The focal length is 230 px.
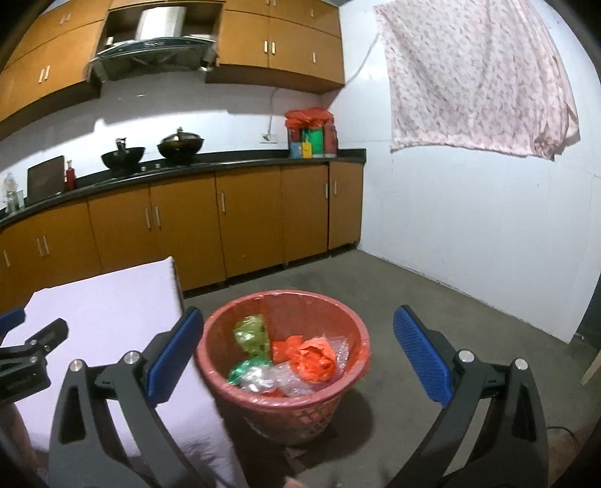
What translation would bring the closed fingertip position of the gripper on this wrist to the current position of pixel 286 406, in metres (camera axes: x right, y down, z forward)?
(-0.016, 0.151, 0.092)

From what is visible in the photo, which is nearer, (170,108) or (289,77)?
(170,108)

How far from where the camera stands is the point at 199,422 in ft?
0.618

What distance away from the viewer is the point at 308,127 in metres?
1.728

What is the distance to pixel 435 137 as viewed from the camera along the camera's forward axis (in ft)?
3.847

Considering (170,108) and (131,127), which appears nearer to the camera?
(131,127)

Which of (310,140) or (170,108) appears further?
(310,140)

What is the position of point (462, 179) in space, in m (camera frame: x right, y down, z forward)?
(0.972, -0.391, 1.080)

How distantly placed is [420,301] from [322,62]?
1.909 meters

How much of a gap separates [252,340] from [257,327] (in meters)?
0.028

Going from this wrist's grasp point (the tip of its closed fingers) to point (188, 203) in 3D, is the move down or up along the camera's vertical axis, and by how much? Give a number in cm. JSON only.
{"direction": "up", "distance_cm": 26.0}

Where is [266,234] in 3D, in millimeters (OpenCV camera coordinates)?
(-202, -71, 1434)

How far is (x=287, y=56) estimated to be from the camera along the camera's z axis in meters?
1.288

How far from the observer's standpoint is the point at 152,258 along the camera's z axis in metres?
1.083

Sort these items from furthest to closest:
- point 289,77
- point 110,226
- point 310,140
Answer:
point 310,140, point 289,77, point 110,226

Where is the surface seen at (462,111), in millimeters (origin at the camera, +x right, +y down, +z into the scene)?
(1006, -821, 967)

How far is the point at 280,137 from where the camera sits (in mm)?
1851

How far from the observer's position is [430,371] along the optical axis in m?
0.071

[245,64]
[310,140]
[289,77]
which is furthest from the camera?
[310,140]

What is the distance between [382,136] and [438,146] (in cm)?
45.7

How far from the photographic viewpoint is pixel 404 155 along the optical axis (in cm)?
138.8

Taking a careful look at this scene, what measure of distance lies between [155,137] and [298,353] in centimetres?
171.9

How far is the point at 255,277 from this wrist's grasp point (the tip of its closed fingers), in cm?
143.2

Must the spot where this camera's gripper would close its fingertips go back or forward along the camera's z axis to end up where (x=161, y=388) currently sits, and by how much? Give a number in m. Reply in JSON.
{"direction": "back", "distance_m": 0.068}

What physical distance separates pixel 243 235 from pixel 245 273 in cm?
32.8

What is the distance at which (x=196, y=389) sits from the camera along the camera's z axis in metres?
0.227

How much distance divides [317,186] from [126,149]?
4.101 feet
